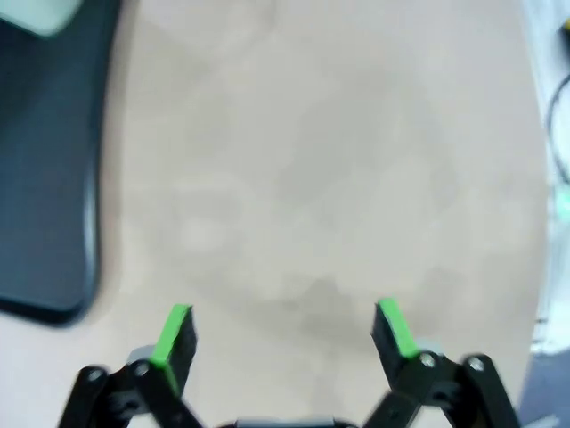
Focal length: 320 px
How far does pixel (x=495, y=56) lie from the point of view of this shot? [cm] Somewhere near 17.9 centimetres.
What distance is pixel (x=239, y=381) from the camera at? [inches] Roughly 8.0 inches from the viewpoint.
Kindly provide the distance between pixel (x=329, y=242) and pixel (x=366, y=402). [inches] 4.7 inches
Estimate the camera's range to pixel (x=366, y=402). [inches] The depth is 7.8 inches.
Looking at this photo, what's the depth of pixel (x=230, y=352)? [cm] Somewhere near 20.3 centimetres.
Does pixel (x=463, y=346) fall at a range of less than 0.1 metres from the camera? No.
